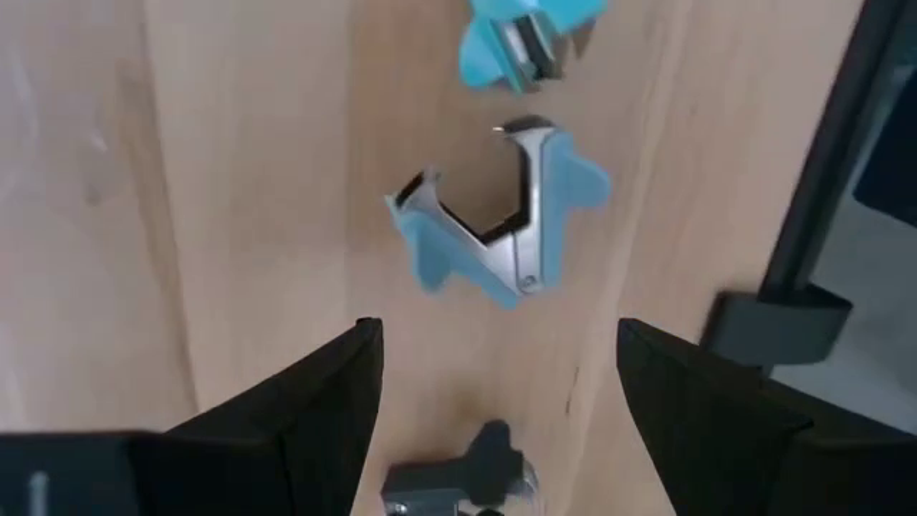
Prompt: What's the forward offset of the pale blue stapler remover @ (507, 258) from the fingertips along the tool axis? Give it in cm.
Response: approx. 2.7 centimetres

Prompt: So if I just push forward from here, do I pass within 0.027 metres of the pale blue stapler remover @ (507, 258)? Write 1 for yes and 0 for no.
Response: 1

